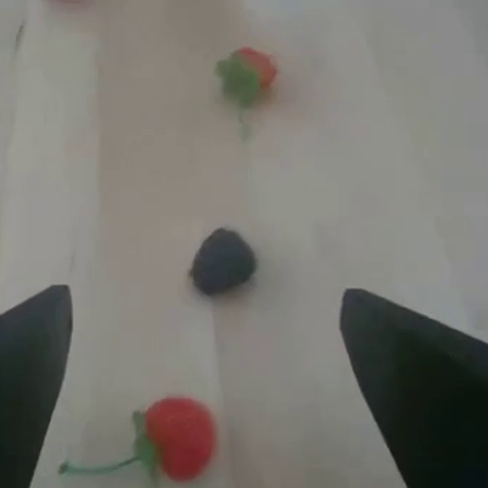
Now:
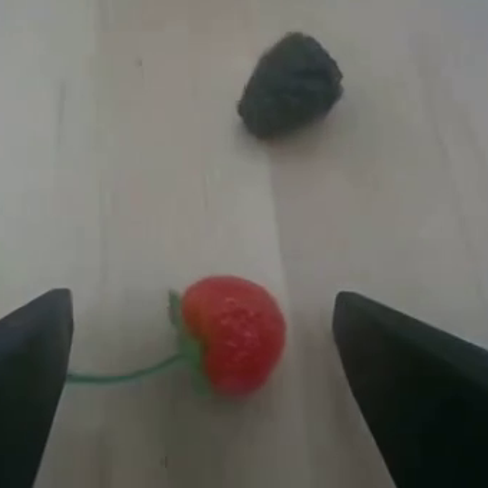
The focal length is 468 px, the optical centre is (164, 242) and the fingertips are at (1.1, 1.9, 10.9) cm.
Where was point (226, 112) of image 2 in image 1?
[180, 276]
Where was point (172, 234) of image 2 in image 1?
[141, 364]
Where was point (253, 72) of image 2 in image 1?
[199, 249]
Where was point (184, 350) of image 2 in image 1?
[141, 453]
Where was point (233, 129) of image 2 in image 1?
[185, 288]
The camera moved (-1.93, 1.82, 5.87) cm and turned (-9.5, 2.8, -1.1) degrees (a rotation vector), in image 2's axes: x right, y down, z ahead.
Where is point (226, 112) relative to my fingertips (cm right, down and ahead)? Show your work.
Match in image 1: (180, 276)
Lens distortion: small
Corrected for the turn = (180, 276) rotated by (9.5, -2.8, 1.1) degrees = (157, 198)
Disparity in y = 198 - 112 = 86 px
Pixels from centre = 198 - 242 = -44 px
Depth = (focal length × move down - pixels from centre × move ahead) / disparity = (468 × 1.82 - (-44) × 5.87) / 86 = (851.76 - (-258.28)) / 86 = 1110.04 / 86 = 12.9 cm
Right of the camera = (x - centre x) × depth / focal length = (226 - 164) × 12.9 / 468 = 1.7 cm
Down from the camera = (y - centre y) × depth / focal length = (112 - 242) × 12.9 / 468 = -3.6 cm
Offset = (right, down, depth) - fingertips = (1.7, -3.6, 12.9) - (1.1, 1.9, 10.9) = (0.6, -5.5, 2.0) cm
Would the fingertips close on that exact spot? no
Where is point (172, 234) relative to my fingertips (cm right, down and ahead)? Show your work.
Match in image 1: (141, 364)
Lens distortion: small
Corrected for the turn = (141, 364) rotated by (9.5, -2.8, 1.1) degrees = (117, 283)
Disparity in x = 117 - 172 = -55 px
Pixels from centre = 117 - 164 = -47 px
Depth = (focal length × move right - pixels from centre × move ahead) / disparity = (468 × (-1.93) - (-47) × 5.87) / (-55) = (-903.24 - (-275.89)) / (-55) = -627.35 / (-55) = 11.4 cm
Right of the camera = (x - centre x) × depth / focal length = (172 - 164) × 11.4 / 468 = 0.2 cm
Down from the camera = (y - centre y) × depth / focal length = (234 - 242) × 11.4 / 468 = -0.2 cm
Offset = (right, down, depth) - fingertips = (0.2, -0.2, 11.4) - (1.1, 1.9, 10.9) = (-0.9, -2.1, 0.5) cm
Would the fingertips close on that exact spot? maybe
